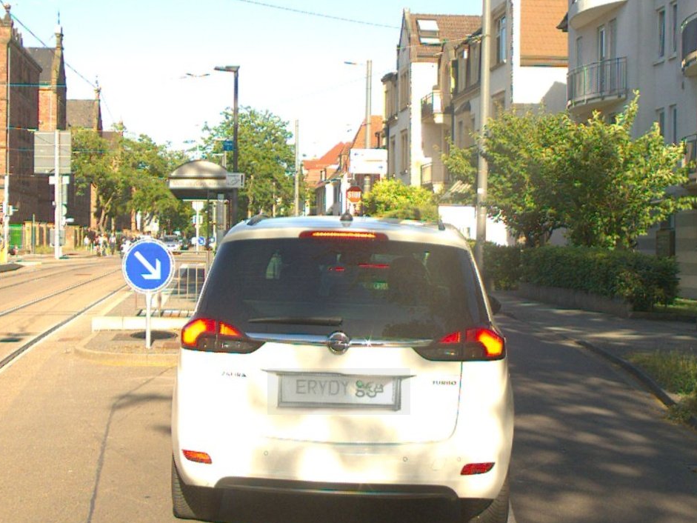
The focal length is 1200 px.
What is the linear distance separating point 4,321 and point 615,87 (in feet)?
71.2

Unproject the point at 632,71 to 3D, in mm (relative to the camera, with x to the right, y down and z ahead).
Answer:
(8304, -5311, 35360)

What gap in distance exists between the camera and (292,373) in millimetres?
5897

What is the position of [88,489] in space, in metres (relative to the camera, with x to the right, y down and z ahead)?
(-1.59, 1.33, 7.28)

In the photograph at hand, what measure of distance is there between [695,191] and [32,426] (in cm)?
2432

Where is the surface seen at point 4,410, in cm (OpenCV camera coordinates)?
(-304, 126, 1047)

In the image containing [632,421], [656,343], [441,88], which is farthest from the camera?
[441,88]

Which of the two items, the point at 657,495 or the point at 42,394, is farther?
the point at 42,394

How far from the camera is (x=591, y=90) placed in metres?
39.1

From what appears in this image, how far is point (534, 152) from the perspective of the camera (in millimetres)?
31156

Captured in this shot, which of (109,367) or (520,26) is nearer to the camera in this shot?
(109,367)

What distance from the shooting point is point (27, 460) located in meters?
8.29

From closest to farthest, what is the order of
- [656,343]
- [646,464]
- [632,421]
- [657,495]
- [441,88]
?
1. [657,495]
2. [646,464]
3. [632,421]
4. [656,343]
5. [441,88]

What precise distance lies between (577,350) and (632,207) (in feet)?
37.3

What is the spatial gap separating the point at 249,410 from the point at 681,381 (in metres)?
6.65

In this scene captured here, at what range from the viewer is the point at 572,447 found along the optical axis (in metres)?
9.42

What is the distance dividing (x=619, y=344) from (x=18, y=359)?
8.58 m

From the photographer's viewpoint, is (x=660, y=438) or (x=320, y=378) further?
(x=660, y=438)

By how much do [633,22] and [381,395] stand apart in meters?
31.5

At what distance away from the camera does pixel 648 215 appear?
29011 millimetres

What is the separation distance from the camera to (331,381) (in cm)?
600

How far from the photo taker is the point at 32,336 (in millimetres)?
18307

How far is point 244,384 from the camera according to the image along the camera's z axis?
5873 millimetres
